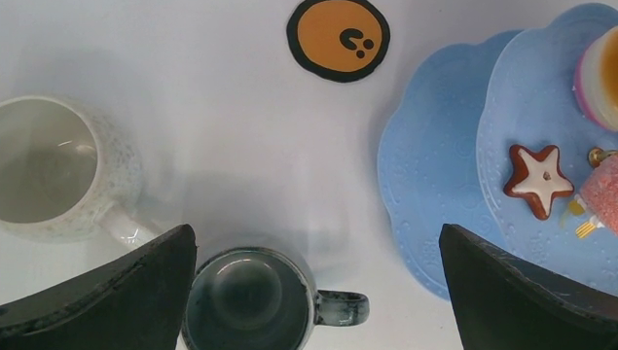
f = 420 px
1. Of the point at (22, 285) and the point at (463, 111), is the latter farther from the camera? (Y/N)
Y.
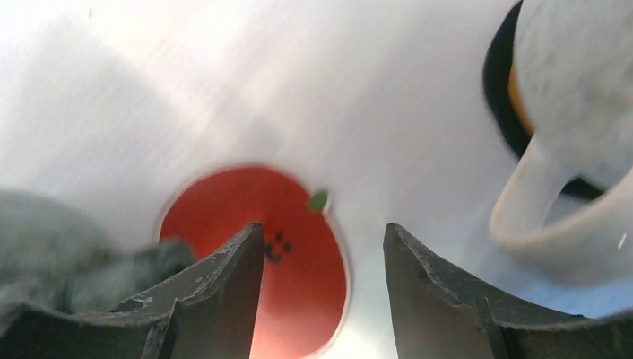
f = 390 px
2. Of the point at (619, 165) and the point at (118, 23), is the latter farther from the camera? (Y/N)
Y.
